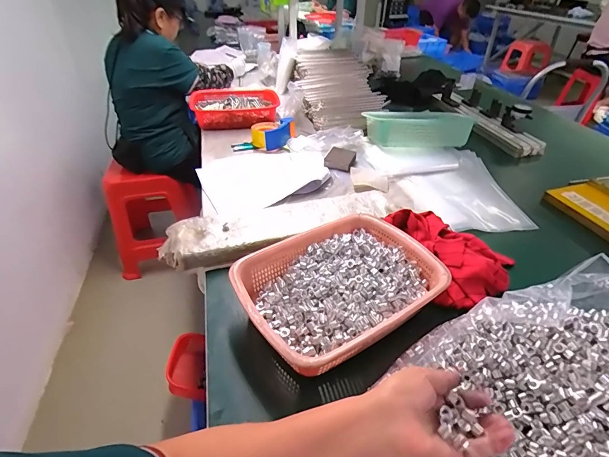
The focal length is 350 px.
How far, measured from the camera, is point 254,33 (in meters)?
1.677

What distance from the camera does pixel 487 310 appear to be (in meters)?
0.482

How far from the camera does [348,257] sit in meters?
0.584

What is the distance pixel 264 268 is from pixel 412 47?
5.460 feet

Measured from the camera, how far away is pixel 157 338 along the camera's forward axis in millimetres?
1688

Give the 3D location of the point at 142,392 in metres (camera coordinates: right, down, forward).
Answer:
(-0.780, 0.789, 1.688)

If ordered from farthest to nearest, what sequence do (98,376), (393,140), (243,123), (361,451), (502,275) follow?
(98,376)
(243,123)
(393,140)
(502,275)
(361,451)

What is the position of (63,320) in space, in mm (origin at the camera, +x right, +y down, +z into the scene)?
(-989, 376, 1437)

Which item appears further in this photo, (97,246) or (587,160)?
(97,246)

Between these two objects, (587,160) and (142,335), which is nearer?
(587,160)

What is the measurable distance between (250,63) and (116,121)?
66.4cm

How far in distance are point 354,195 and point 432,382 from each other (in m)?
0.467

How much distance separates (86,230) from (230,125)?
86.9 cm

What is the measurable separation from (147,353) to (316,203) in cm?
139.8

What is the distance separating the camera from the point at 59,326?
1452mm

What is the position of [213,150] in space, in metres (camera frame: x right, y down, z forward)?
(-0.264, -0.226, 1.013)

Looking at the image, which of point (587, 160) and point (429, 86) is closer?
point (587, 160)

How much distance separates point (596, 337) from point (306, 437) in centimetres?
38.6

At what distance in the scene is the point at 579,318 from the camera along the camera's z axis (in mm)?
461

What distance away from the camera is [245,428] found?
0.340 metres

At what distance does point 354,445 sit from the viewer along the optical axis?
29.9 cm

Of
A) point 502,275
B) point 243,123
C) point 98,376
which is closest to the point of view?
point 502,275

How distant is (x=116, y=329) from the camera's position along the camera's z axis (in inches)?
64.28
